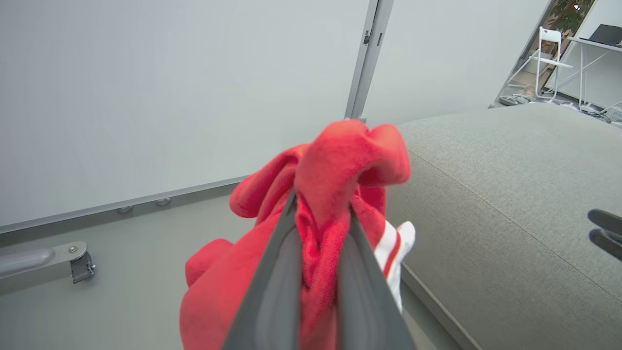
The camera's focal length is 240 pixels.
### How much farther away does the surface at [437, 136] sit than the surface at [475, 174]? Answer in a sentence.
The surface at [437, 136] sits 3.5 inches further back.

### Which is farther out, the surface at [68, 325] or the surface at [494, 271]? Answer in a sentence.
The surface at [68, 325], it's more distant.

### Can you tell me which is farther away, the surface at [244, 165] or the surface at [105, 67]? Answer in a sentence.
The surface at [244, 165], it's more distant.

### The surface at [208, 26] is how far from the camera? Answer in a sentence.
I'd say 18.0 inches.

